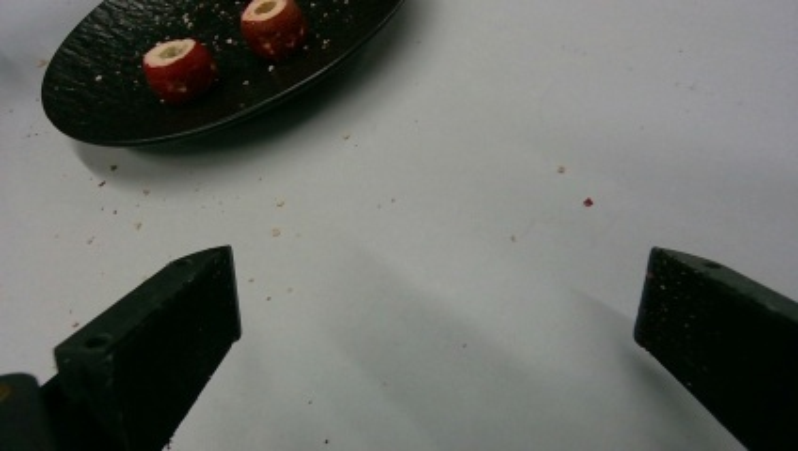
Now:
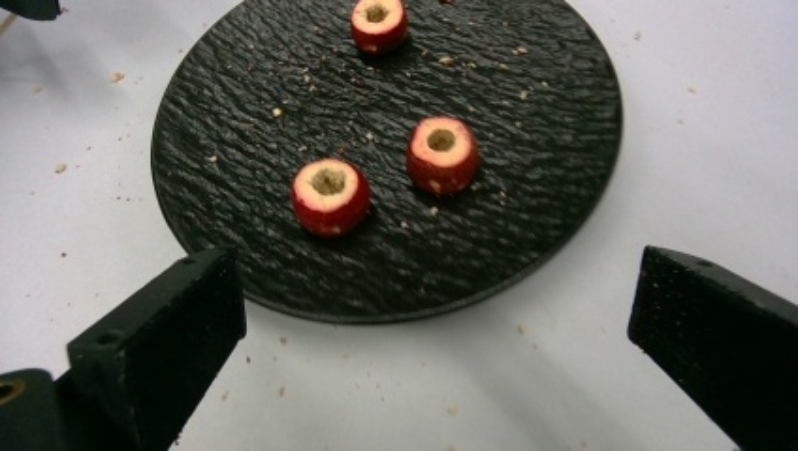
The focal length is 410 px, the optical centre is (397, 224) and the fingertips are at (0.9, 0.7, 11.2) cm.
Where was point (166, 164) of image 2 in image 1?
[54, 84]
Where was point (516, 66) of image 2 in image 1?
out of view
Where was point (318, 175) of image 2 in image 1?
[164, 49]
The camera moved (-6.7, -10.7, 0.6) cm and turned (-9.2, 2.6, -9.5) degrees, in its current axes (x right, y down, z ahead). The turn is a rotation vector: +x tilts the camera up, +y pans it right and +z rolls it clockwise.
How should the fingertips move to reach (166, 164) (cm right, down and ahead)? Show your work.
Match in image 1: (54, 84)
Lens distortion: small
With the camera's turn undone = (54, 84) rotated by (9.2, -2.6, 9.5) degrees = (27, -68)
Shift in y = -68 - 164 = -232 px
Pixels from centre = -68 - 224 = -292 px
Depth = (focal length × move down - pixels from centre × move ahead) / shift = (410 × (-10.7) - (-292) × 0.6) / (-232) = (-4387 - (-175.2)) / (-232) = -4211.8 / (-232) = 18.2 cm
Right of the camera ≈ -10.4 cm
Down from the camera ≈ -2.7 cm
Offset = (right, down, depth) - fingertips = (-10.4, -2.7, 18.2) - (0.9, 0.7, 11.2) = (-11.3, -3.4, 7.0) cm
Is that point where the fingertips would close? no
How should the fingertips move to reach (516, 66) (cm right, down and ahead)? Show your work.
Match in image 1: out of view, so can't triangulate
Depth ≈ 19.5 cm
Right of the camera = (x - centre x) × depth / focal length = (516 - 397) × 19.5 / 410 = 5.7 cm
Down from the camera = (y - centre y) × depth / focal length = (66 - 224) × 19.5 / 410 = -7.5 cm
Offset = (right, down, depth) - fingertips = (5.7, -7.5, 19.5) - (0.9, 0.7, 11.2) = (4.8, -8.2, 8.3) cm
Is that point where the fingertips would close? no
